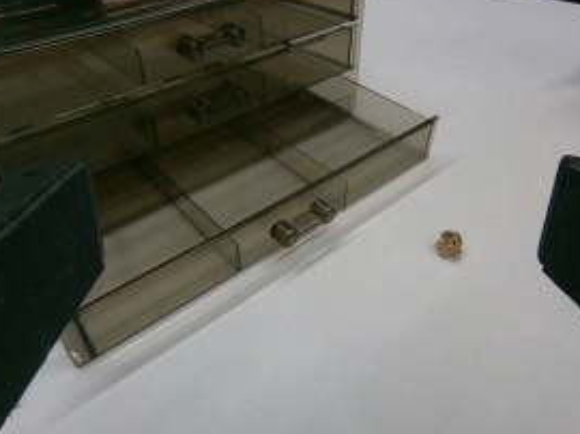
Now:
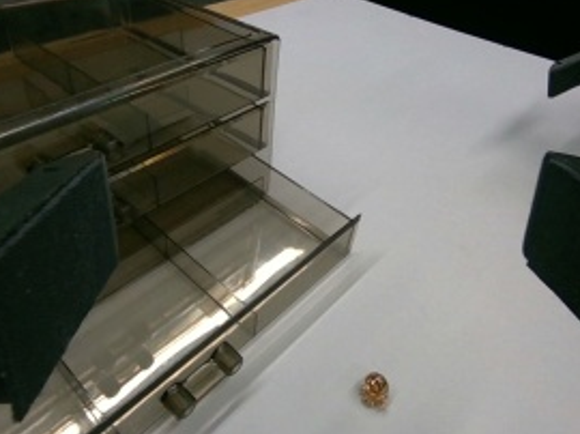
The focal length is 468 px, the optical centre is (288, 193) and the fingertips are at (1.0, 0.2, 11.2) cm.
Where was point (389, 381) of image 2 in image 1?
[463, 239]
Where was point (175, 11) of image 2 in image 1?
out of view
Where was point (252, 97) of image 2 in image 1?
[341, 18]
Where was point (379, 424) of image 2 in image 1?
[453, 270]
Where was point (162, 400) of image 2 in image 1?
[271, 233]
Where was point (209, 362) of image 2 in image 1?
[308, 211]
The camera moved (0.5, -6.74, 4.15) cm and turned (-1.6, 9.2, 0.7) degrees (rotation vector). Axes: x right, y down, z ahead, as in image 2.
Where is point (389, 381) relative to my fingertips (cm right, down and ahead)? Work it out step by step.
Match in image 1: (463, 239)
Lens distortion: small
Without the rotation = (463, 239) rotated by (1.6, -9.2, -0.7) degrees = (382, 222)
Shift in y = 222 − 381 = -159 px
Pixels from centre = 222 − 193 = 29 px
Depth = (focal length × move down − pixels from centre × move ahead) ÷ shift = (468 × (-6.74) − 29 × 4.15) ÷ (-159) = (-3154.32 − 120.35) ÷ (-159) = -3274.67 ÷ (-159) = 20.6 cm
Right of the camera = (x − centre x) × depth ÷ focal length = (389 − 288) × 20.6 ÷ 468 = 4.4 cm
Down from the camera = (y − centre y) × depth ÷ focal length = (381 − 193) × 20.6 ÷ 468 = 8.3 cm
Offset = (right, down, depth) − fingertips = (4.4, 8.3, 20.6) − (1.0, 0.2, 11.2) = (3.4, 8.1, 9.4) cm
Would the fingertips close on that exact spot? no
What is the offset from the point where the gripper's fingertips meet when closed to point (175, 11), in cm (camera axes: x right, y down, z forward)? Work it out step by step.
Match in image 1: out of view, so can't triangulate
Depth ≈ 26.6 cm
Right of the camera = (x − centre x) × depth ÷ focal length = (175 − 288) × 26.6 ÷ 468 = -6.4 cm
Down from the camera = (y − centre y) × depth ÷ focal length = (11 − 193) × 26.6 ÷ 468 = -10.3 cm
Offset = (right, down, depth) − fingertips = (-6.4, -10.3, 26.6) − (1.0, 0.2, 11.2) = (-7.4, -10.5, 15.4) cm
Would the fingertips close on that exact spot? no
